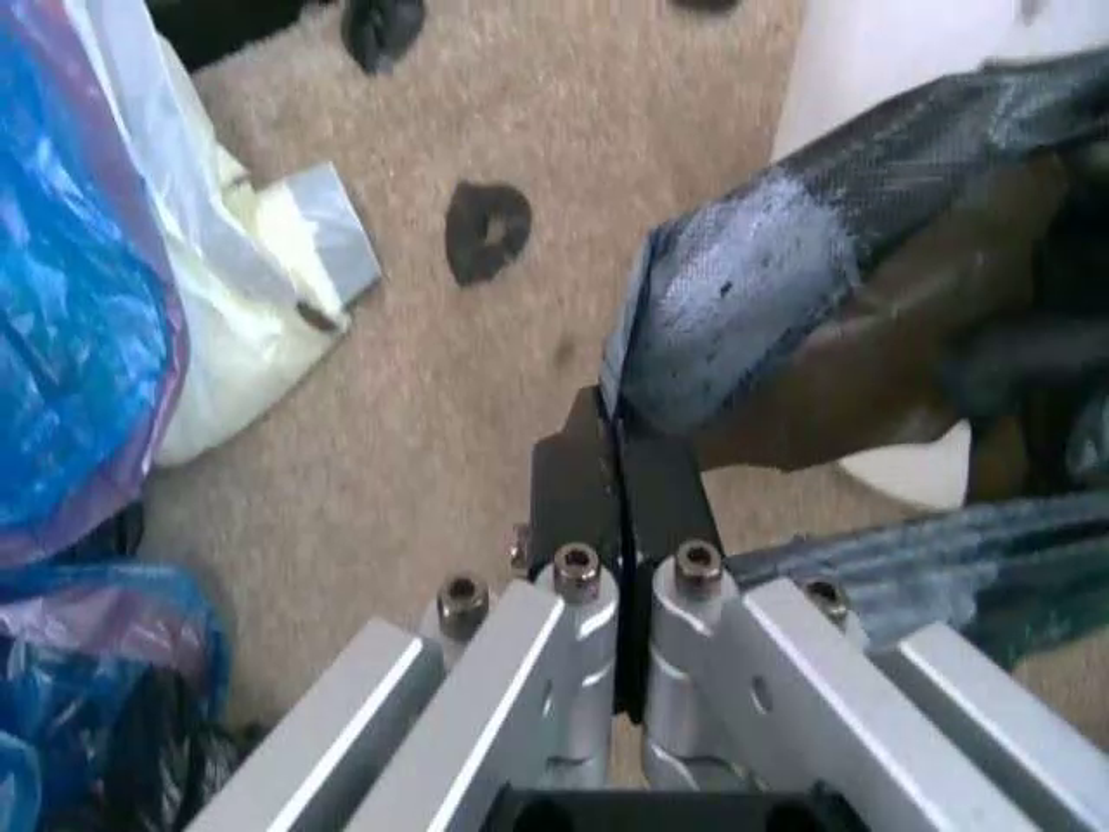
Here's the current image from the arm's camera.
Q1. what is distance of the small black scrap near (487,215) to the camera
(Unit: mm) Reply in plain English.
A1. Maybe 394 mm.

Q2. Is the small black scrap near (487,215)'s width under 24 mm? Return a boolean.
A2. false

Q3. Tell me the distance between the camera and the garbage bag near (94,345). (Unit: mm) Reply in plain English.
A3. About 265 mm.

